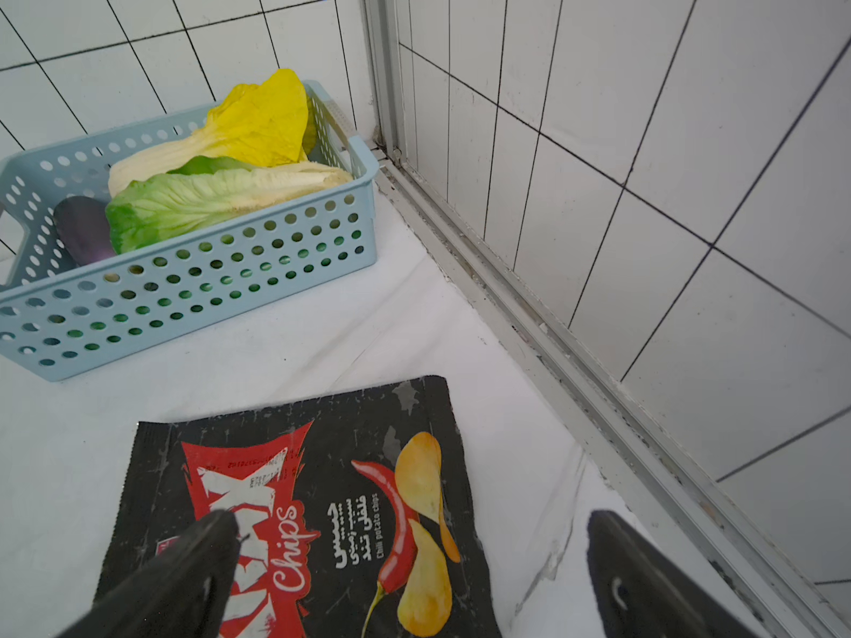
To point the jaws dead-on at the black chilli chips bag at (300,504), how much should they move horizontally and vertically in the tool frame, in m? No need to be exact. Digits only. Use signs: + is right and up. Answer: [-0.06, -0.08]
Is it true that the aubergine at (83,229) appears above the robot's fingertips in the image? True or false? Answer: True
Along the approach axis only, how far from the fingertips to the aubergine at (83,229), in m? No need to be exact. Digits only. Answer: 0.25
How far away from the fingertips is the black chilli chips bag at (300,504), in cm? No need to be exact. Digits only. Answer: 13
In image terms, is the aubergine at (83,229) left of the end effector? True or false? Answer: True
